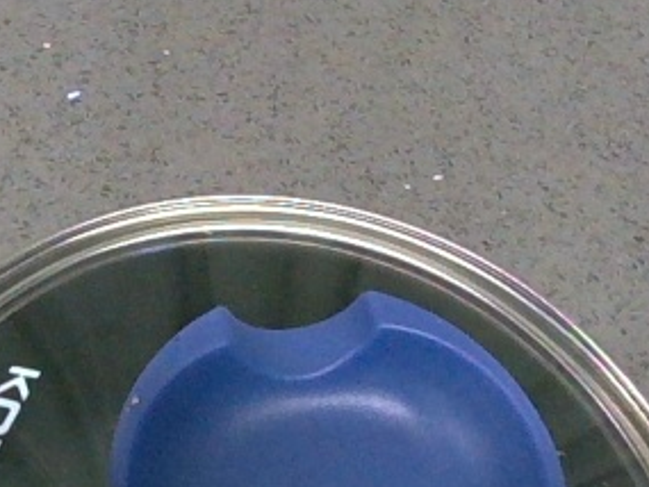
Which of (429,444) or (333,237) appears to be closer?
(429,444)

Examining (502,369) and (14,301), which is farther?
(14,301)

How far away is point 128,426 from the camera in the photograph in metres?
0.114

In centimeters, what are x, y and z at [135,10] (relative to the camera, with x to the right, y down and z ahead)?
(-7.7, -9.5, 36.8)

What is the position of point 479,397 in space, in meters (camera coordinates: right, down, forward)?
(0.021, 0.021, 0.125)

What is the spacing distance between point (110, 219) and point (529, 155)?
8.48 inches

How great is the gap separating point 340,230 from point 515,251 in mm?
147

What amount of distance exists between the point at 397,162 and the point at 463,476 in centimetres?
23.1

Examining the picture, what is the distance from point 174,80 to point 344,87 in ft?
0.220

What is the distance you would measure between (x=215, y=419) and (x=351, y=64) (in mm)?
271

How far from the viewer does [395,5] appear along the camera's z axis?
401 mm

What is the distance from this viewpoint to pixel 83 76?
340 millimetres

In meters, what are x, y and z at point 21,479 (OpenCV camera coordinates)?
(-0.050, 0.039, 0.144)

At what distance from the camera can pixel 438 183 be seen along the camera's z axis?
341 mm

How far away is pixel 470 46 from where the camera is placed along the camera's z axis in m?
0.394

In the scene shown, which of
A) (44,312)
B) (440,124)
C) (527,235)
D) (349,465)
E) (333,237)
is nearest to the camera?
(349,465)

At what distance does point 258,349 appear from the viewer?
0.126 meters

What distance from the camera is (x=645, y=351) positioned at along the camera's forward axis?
0.312 meters

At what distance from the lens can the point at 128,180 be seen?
1.029ft

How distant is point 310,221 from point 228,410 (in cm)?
7.8

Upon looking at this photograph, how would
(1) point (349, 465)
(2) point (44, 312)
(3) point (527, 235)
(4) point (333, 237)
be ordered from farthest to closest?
(3) point (527, 235)
(4) point (333, 237)
(2) point (44, 312)
(1) point (349, 465)

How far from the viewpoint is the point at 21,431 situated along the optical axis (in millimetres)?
149

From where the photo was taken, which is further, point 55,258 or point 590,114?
point 590,114
